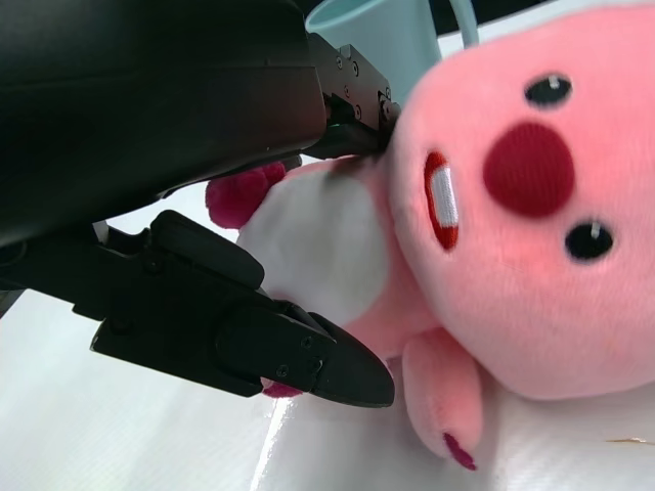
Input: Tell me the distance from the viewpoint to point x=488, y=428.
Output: 14.9 centimeters or so.
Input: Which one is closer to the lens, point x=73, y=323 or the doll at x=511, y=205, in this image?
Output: The doll at x=511, y=205 is the nearer one.
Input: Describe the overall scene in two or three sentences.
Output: A pink plush toy with a round dark red nose, black eyes and a white belly lies on a shiny white surface. A black robotic gripper reaches in from the left over its body. Behind them is a light blue-green object that looks like a mug or cup.
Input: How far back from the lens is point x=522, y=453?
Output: It's roughly 13.9 centimeters from the lens.
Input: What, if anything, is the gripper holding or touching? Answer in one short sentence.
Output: The gripper's open fingers are around the pink toy's body, but it isn't clear that they are gripping it.
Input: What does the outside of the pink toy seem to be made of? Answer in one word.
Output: Fabric
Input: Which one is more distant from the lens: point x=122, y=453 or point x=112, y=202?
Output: That's point x=122, y=453.
